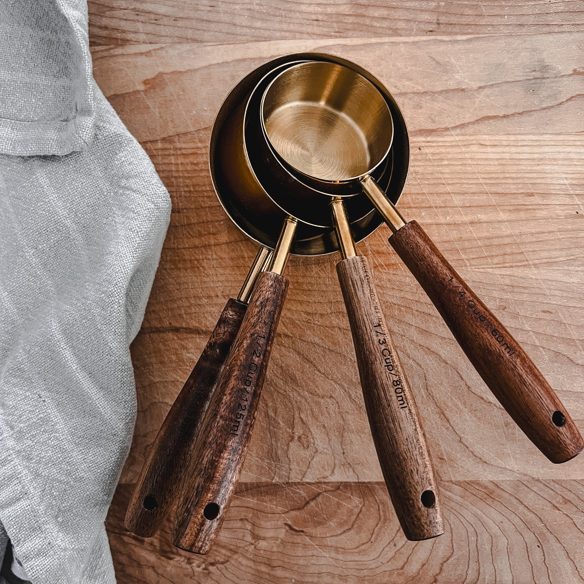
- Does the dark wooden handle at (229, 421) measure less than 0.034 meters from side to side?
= Yes
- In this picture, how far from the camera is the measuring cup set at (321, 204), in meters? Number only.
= 0.393
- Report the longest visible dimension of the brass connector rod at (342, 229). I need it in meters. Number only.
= 0.029
